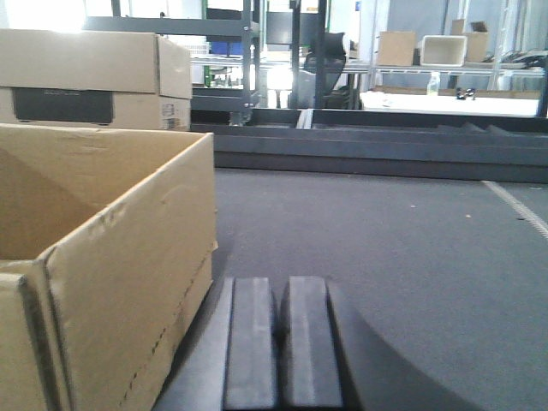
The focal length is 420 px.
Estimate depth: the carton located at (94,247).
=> approximately 0.246 meters
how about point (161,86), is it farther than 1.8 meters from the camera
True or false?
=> false
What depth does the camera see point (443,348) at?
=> approximately 0.453 meters
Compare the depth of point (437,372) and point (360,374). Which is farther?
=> point (437,372)
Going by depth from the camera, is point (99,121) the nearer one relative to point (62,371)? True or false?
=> false
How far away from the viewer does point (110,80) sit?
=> approximately 0.997 meters
